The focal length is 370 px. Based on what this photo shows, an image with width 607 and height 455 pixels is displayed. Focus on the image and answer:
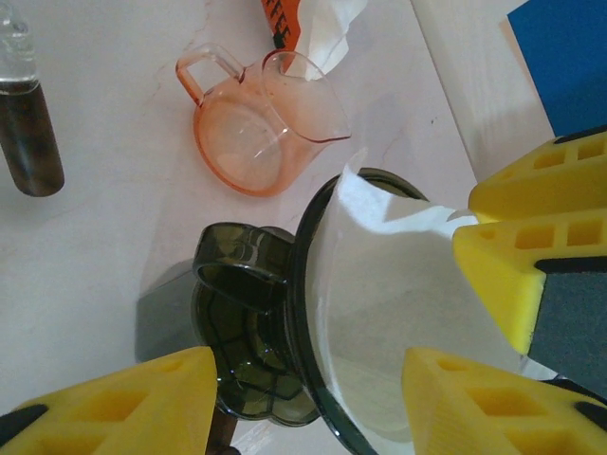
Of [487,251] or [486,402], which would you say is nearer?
[486,402]

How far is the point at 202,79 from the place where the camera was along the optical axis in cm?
32.3

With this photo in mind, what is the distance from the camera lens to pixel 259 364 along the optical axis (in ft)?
0.560

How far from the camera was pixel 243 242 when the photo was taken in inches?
4.33

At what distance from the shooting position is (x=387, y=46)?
0.583 meters

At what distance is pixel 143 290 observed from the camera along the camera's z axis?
0.242 metres

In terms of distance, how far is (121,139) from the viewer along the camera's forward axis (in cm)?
26.1

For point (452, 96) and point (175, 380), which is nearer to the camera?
point (175, 380)

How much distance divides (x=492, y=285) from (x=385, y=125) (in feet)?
1.406

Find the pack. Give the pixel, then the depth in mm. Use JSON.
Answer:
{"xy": [277, 19], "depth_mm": 390}

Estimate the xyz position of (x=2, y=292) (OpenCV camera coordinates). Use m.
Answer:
(-0.159, 0.035, 0.195)

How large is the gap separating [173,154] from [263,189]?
0.080 metres

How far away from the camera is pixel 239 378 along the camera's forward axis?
0.165 meters

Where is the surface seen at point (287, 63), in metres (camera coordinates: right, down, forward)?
(-0.012, -0.122, 0.277)

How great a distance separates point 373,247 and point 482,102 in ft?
2.278

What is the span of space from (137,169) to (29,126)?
0.333 ft

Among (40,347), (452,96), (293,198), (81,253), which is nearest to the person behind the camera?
(40,347)

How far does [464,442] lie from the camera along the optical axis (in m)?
0.060
